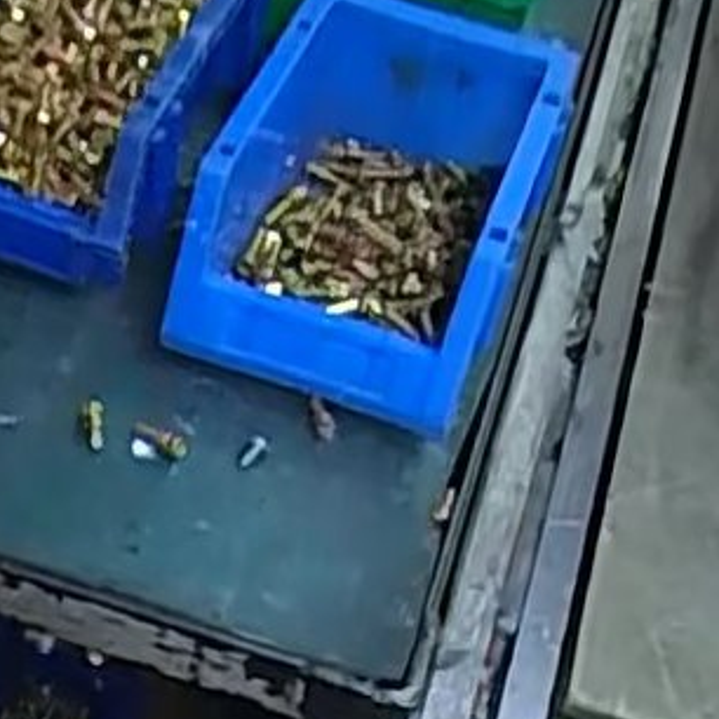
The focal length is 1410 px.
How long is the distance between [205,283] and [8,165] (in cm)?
8.7

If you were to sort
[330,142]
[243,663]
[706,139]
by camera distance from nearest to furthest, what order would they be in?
[243,663] → [330,142] → [706,139]

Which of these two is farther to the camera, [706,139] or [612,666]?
[706,139]

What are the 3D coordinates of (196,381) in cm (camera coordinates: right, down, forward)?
(-5.8, 0.8, 50.2)

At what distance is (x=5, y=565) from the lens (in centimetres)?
45.0

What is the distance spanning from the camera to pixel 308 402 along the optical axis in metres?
0.497

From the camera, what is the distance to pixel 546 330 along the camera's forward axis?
0.583 m

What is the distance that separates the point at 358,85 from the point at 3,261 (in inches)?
5.94

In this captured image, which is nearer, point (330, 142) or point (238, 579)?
point (238, 579)

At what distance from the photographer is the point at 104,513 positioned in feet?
1.572

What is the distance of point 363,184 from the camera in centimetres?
56.8

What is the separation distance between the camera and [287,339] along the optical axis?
483 mm

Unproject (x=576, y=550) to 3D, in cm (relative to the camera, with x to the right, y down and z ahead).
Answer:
(8.0, 7.0, 51.6)

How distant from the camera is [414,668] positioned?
1.458 feet

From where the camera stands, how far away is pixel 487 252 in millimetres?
476

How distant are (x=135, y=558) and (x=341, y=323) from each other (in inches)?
4.20

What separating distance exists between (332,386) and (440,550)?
69mm

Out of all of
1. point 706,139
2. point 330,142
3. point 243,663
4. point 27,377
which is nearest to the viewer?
point 243,663

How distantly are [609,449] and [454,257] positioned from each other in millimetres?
96

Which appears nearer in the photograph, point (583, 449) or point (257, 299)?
point (257, 299)

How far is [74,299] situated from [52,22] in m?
0.106

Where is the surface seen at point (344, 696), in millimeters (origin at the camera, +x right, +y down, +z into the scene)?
(-5, 107, 445)

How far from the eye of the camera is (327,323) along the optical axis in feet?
1.598
